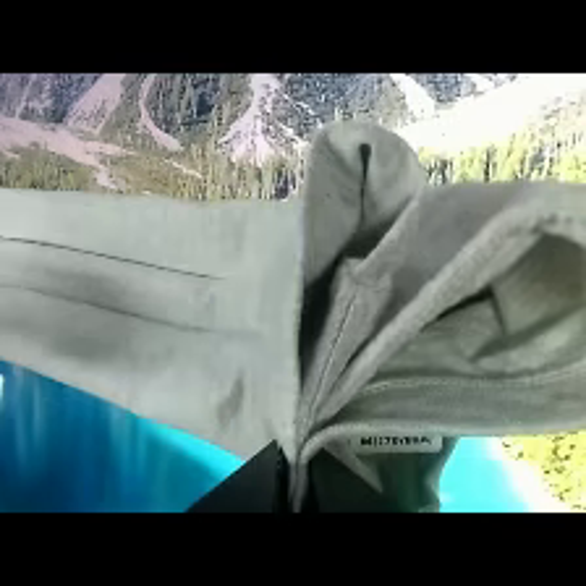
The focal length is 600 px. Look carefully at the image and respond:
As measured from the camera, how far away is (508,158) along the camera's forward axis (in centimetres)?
37.3

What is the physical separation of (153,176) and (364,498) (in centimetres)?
41.5

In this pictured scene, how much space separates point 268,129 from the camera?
0.459 metres

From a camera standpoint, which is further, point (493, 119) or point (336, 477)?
point (493, 119)

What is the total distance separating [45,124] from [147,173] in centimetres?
14.4

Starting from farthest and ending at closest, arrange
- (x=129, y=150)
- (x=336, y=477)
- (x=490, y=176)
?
(x=129, y=150)
(x=490, y=176)
(x=336, y=477)

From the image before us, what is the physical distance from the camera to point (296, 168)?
1.455 ft

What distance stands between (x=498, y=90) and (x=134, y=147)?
0.967 ft

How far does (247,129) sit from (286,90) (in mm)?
41

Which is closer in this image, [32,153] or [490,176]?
[490,176]

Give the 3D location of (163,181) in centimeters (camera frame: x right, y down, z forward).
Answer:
(-7.6, -12.1, 50.4)

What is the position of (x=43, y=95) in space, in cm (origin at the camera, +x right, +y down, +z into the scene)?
(-20.5, -22.4, 58.4)

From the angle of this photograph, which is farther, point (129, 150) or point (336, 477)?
point (129, 150)

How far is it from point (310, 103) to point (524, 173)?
0.161 meters

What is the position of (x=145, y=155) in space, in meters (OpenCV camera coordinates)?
(-0.094, -0.146, 0.515)

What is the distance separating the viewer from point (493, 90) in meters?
0.379

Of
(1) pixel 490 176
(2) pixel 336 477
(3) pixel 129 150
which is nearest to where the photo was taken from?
(2) pixel 336 477

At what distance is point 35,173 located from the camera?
57.9 centimetres

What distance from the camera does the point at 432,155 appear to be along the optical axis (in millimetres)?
396

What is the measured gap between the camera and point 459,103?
1.278 ft

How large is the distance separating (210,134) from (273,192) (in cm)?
8.0

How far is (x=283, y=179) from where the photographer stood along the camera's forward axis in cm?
44.9

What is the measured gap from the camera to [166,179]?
50.3 cm
